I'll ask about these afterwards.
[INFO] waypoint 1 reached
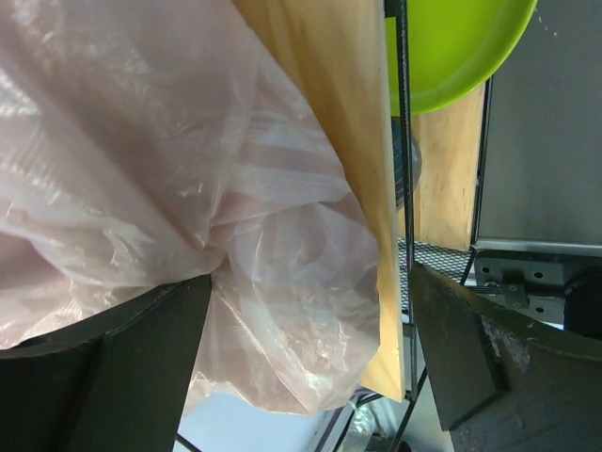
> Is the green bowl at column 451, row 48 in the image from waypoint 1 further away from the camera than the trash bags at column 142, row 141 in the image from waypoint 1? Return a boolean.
true
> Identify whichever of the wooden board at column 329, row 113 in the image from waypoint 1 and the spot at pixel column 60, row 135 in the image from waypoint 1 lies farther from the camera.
Of the wooden board at column 329, row 113 in the image from waypoint 1 and the spot at pixel column 60, row 135 in the image from waypoint 1, the more remote from the camera is the wooden board at column 329, row 113 in the image from waypoint 1.
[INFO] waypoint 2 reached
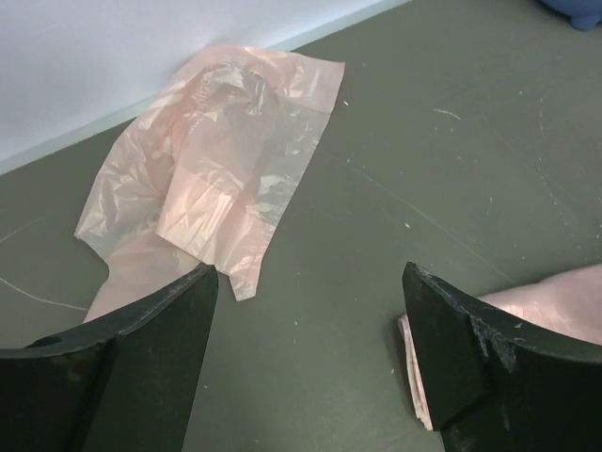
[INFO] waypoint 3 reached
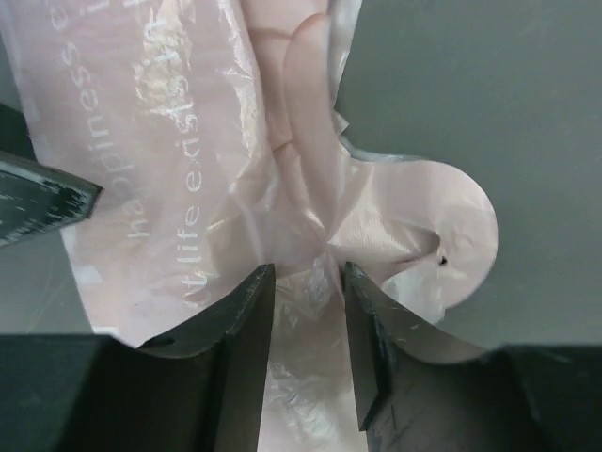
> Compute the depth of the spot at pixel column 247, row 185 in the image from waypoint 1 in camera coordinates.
The spot at pixel column 247, row 185 in the image from waypoint 1 has a depth from the camera of 5 in.
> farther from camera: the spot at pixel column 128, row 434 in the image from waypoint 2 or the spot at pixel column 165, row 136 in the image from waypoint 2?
Between the spot at pixel column 128, row 434 in the image from waypoint 2 and the spot at pixel column 165, row 136 in the image from waypoint 2, the more distant from the lens is the spot at pixel column 165, row 136 in the image from waypoint 2.
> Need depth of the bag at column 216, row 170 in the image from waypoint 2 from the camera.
The camera sees the bag at column 216, row 170 in the image from waypoint 2 at a depth of 16 in.
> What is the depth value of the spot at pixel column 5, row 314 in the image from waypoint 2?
The spot at pixel column 5, row 314 in the image from waypoint 2 has a depth from the camera of 14 in.
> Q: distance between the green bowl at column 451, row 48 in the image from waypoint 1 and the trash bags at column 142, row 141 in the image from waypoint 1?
Measured in 3D, the distance from the green bowl at column 451, row 48 in the image from waypoint 1 to the trash bags at column 142, row 141 in the image from waypoint 1 is 8 in.
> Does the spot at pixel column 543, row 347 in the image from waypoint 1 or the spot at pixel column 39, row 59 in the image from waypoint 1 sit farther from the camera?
Out of the spot at pixel column 543, row 347 in the image from waypoint 1 and the spot at pixel column 39, row 59 in the image from waypoint 1, the one further from the camera is the spot at pixel column 39, row 59 in the image from waypoint 1.
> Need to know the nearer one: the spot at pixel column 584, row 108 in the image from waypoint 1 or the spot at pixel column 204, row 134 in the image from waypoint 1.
Comparing how far the spot at pixel column 584, row 108 in the image from waypoint 1 and the spot at pixel column 204, row 134 in the image from waypoint 1 are from the camera, the nearer is the spot at pixel column 204, row 134 in the image from waypoint 1.
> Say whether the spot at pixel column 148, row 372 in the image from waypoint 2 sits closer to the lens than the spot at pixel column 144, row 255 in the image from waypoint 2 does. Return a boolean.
true
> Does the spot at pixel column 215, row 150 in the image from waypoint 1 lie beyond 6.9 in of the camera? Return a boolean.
false
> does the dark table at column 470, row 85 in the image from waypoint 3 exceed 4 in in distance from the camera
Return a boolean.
true
